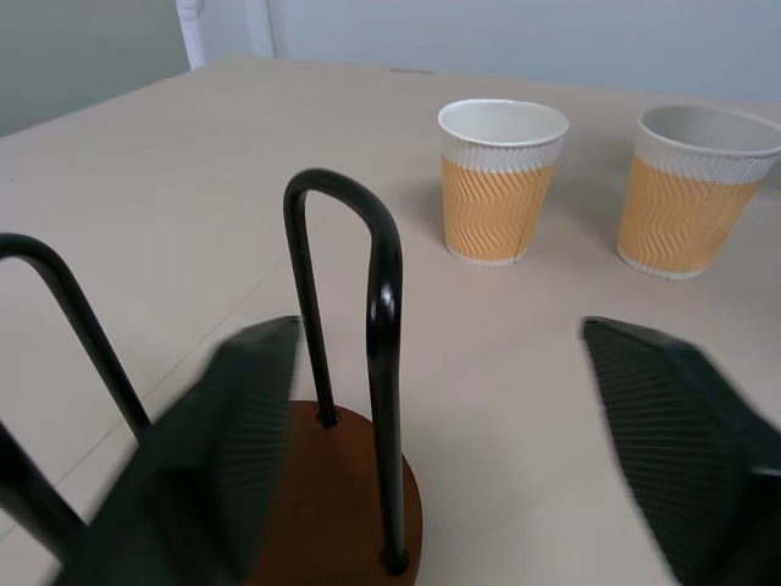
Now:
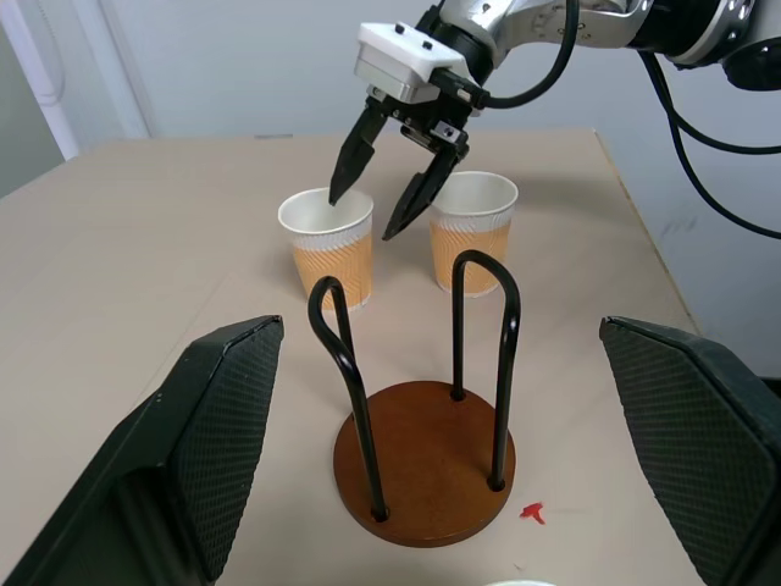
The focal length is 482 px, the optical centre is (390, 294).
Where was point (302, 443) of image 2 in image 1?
[422, 426]
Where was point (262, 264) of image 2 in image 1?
[388, 194]
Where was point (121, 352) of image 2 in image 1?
[209, 262]
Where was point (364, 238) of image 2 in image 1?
[547, 167]
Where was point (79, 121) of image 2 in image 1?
[212, 38]
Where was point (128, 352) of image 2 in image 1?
[217, 264]
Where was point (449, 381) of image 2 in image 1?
hidden
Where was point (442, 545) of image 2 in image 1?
out of view
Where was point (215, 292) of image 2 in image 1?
[328, 215]
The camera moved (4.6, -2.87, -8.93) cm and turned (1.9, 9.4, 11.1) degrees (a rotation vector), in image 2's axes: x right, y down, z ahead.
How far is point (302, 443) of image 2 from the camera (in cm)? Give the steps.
Same point in image 1: (422, 426)
Lens distortion: small
With the camera's turn undone = (422, 426) rotated by (-1.9, -9.4, -11.1) degrees = (370, 442)
Disparity in x = 370 - 302 = 68 px
Pixels from centre = 370 - 390 = -20 px
Depth = (focal length × move right - pixels from centre × move ahead) / disparity = (482 × 4.6 - (-20) × (-8.93)) / 68 = (2217.2 - 178.6) / 68 = 2038.6 / 68 = 30.0 cm
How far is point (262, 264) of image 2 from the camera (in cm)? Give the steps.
Same point in image 1: (388, 194)
Lens distortion: small
With the camera's turn undone = (388, 194) rotated by (-1.9, -9.4, -11.1) degrees = (291, 219)
Disparity in y = 219 - 264 = -45 px
Pixels from centre = 219 - 294 = -75 px
Depth = (focal length × move down - pixels from centre × move ahead) / disparity = (482 × (-2.87) - (-75) × (-8.93)) / (-45) = (-1383.34 - 669.75) / (-45) = -2053.09 / (-45) = 45.6 cm
